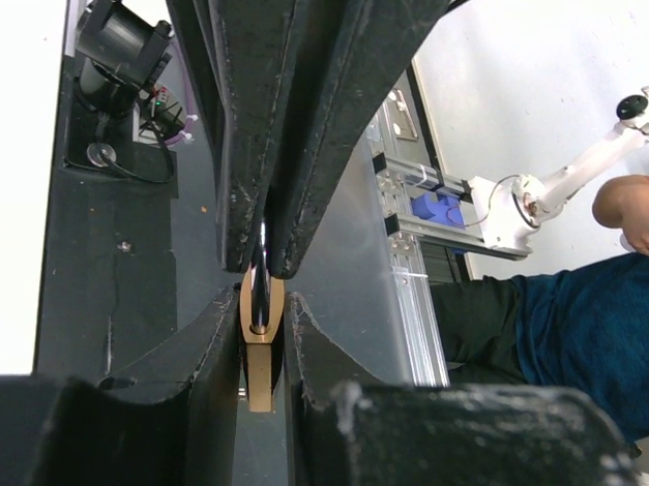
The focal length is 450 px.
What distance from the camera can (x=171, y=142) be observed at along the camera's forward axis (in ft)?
1.755

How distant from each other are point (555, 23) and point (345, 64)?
2.620 m

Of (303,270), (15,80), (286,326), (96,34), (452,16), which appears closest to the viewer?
(286,326)

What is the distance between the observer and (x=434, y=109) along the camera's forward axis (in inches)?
106.78

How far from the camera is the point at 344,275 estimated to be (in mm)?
665

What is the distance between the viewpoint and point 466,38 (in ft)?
8.498

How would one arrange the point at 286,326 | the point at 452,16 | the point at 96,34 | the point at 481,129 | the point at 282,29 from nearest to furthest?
the point at 282,29, the point at 286,326, the point at 96,34, the point at 481,129, the point at 452,16

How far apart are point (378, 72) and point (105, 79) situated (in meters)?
0.444

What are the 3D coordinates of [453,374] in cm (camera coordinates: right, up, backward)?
(26.8, -27.6, -96.4)

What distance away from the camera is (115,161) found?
0.469 m

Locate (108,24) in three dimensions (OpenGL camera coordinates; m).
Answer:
(-0.189, 0.192, -0.373)

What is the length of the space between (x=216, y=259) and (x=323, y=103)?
46.2cm

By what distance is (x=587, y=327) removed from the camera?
0.878m

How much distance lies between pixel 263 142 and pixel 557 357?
0.989 m

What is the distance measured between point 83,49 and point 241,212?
1.291 ft

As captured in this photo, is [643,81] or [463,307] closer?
[463,307]

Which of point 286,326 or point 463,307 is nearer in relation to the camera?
point 286,326

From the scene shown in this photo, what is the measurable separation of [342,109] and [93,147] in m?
0.462

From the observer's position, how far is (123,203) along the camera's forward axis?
467mm

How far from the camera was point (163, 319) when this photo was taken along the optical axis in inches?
17.71

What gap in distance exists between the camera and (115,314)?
1.374 feet

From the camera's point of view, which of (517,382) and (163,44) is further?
(517,382)

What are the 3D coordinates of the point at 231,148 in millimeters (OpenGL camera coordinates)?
(-17, 17, -81)
